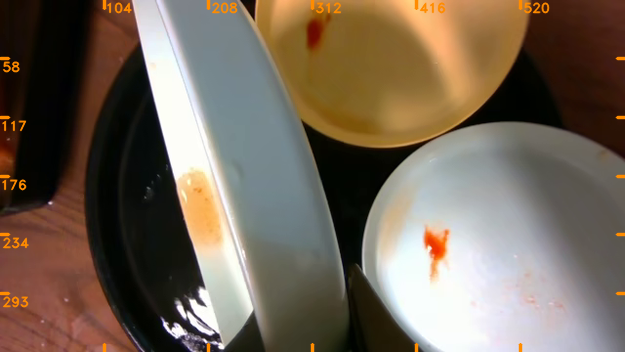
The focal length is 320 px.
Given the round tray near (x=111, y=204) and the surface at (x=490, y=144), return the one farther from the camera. The round tray near (x=111, y=204).
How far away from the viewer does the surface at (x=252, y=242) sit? 6.3 centimetres.
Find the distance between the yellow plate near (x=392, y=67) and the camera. 24.1 centimetres.
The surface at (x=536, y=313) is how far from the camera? 21.1 centimetres.
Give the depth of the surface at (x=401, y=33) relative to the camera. 23.9 centimetres.
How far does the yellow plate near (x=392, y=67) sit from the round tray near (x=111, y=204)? 24.8 centimetres.
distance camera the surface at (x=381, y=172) 24.6 centimetres.
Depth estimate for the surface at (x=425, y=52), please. 23.7 centimetres.
